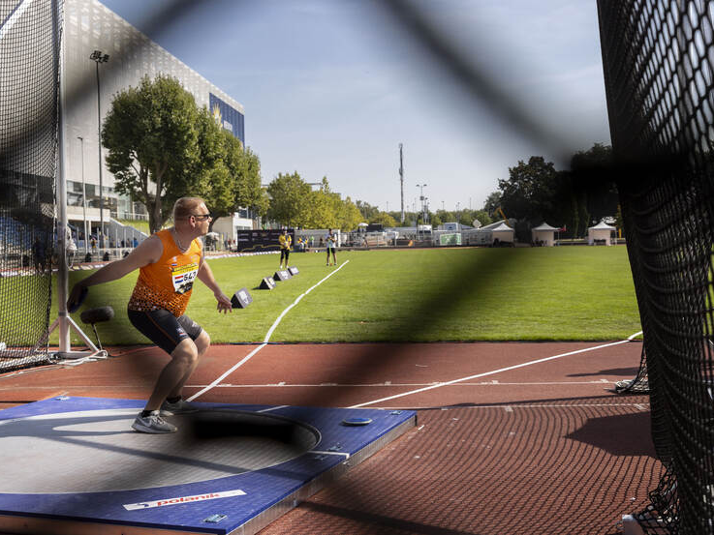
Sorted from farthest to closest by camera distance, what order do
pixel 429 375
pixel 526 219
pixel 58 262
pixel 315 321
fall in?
pixel 315 321, pixel 429 375, pixel 58 262, pixel 526 219

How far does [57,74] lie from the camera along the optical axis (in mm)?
1346

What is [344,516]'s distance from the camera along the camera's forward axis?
3.41 metres

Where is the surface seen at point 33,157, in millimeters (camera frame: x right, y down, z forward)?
(-726, -248, 1526)

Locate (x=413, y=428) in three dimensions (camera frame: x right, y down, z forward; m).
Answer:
(0.43, 1.22, 5.14)

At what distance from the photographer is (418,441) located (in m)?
4.79

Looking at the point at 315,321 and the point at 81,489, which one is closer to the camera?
the point at 81,489

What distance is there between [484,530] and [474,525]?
7 cm

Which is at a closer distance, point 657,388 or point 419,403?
point 657,388

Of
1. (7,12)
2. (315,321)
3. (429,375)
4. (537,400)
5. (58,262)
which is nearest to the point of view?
(7,12)

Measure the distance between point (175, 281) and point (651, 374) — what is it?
284 cm

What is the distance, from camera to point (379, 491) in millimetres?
3831

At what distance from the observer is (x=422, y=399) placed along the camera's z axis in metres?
6.25

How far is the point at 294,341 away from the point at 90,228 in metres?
6.59

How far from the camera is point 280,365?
8278 millimetres

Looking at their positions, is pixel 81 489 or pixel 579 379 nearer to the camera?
pixel 81 489

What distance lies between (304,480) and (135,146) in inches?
106

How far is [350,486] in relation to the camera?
3910 mm

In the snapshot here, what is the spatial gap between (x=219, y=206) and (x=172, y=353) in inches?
78.2

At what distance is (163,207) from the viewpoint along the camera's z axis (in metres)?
1.38

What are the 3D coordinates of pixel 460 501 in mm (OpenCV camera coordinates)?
(552, 1249, 3609)

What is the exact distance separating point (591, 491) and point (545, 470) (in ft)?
1.36

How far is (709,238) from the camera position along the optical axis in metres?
0.95
